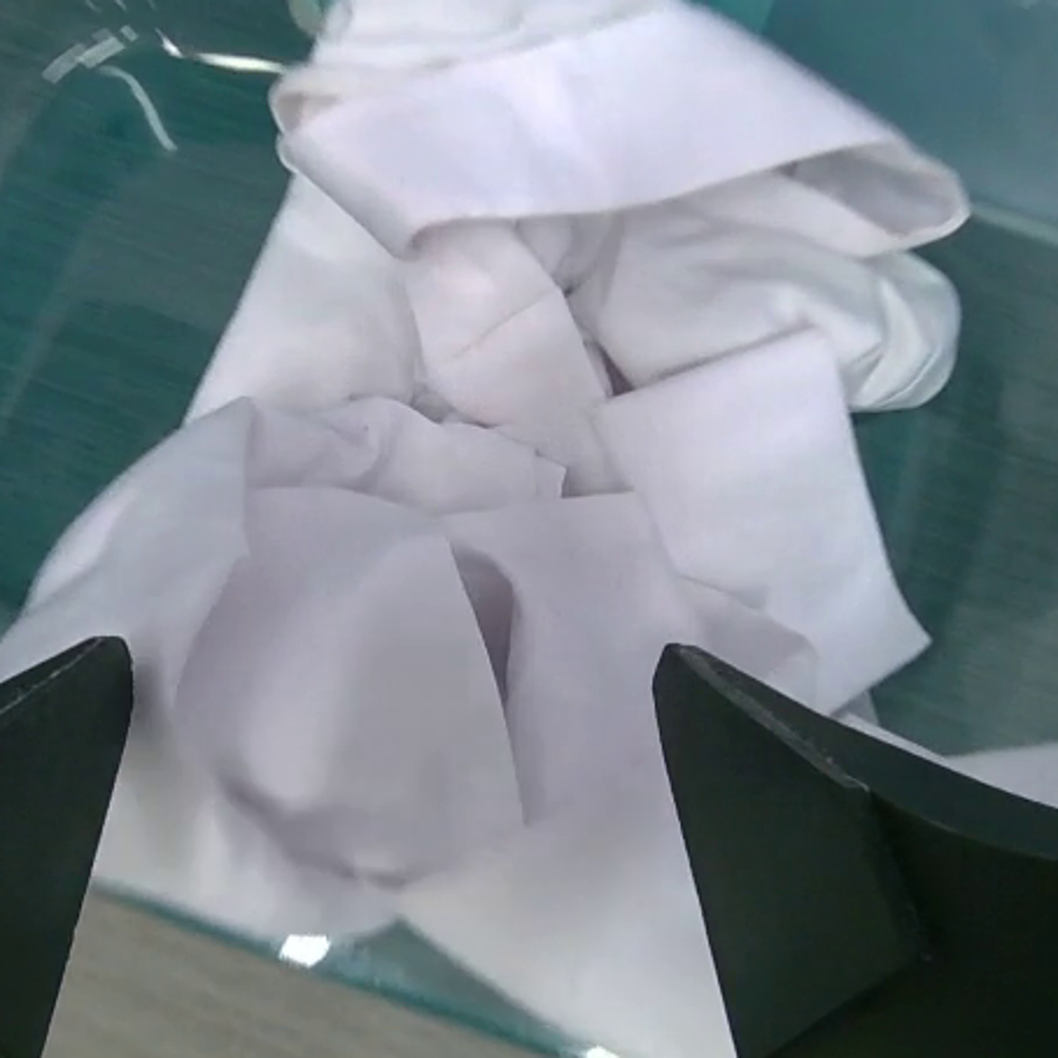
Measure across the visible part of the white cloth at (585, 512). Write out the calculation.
Real size ≈ 20.7 cm
Edge pixels: (207, 372), (924, 639)
Size in pixels = √((924 − 207)² + (639 − 372)²) = 765 px
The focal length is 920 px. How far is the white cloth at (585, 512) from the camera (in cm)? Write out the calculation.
Depth = focal length × real size / size in pixels = 920 × 20.7 / 765 = 24.9 cm
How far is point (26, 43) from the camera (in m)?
0.29
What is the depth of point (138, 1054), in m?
0.27
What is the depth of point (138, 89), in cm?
28.4
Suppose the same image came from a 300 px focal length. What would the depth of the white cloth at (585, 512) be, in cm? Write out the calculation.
Depth = focal length × real size / size in pixels = 300 × 20.7 / 765 = 8.1 cm
